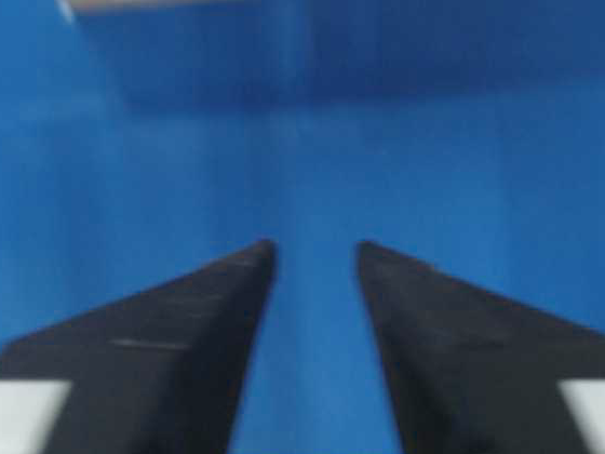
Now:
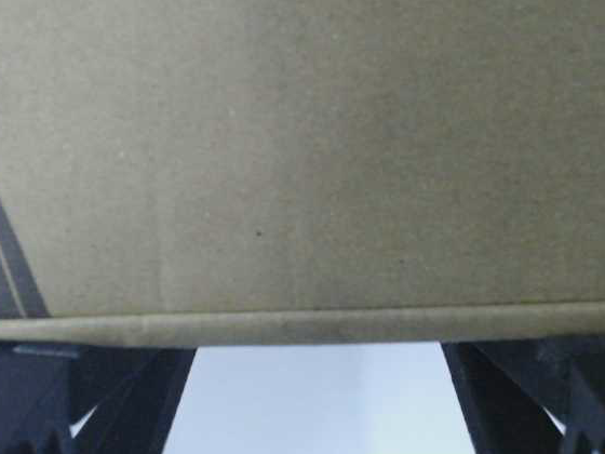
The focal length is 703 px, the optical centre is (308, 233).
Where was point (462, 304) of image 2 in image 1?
out of view
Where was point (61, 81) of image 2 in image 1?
out of view
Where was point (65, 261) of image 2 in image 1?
out of view
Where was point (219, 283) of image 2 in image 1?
out of view
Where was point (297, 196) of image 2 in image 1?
out of view
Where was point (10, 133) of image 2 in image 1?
out of view
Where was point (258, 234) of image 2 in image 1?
out of view
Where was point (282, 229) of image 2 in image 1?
out of view
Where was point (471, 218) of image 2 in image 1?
out of view
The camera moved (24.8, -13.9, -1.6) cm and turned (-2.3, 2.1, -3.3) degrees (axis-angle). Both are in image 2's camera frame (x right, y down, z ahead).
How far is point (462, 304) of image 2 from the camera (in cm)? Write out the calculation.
Match in image 1: out of view, so can't triangulate
Depth by eye ≈ 9.8 cm
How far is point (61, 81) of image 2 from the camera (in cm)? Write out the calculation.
Match in image 1: out of view, so can't triangulate
Depth by eye ≈ 8.6 cm
